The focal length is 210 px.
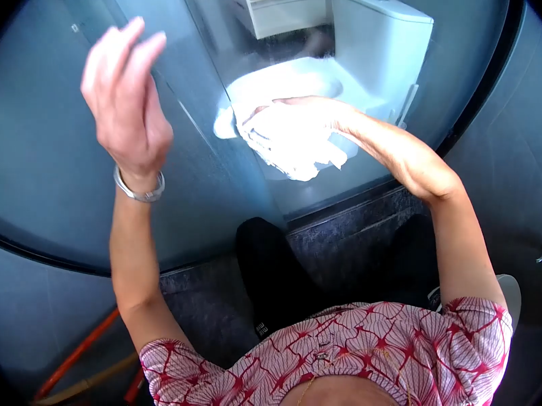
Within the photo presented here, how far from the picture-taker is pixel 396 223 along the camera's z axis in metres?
0.749

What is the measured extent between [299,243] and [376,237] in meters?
0.316

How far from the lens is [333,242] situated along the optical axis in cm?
79.3

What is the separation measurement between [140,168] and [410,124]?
1.000 metres

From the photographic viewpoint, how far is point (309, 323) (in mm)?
261

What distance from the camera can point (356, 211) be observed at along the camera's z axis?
806 mm

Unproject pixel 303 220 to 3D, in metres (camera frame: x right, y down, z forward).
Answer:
(0.127, 0.069, 0.803)

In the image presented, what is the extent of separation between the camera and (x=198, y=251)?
0.757m

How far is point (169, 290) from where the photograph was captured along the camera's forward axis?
817 mm

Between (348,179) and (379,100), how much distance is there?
33.9cm

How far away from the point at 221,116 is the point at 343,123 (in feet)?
0.513

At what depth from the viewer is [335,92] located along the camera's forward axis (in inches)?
27.75

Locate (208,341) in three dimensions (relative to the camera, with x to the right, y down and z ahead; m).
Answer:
(-0.264, 0.573, 0.696)

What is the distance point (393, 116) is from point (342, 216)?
49.3 centimetres

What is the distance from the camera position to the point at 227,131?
0.881ft

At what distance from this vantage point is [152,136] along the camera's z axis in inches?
5.36

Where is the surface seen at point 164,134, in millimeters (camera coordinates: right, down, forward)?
(-85, -54, 144)
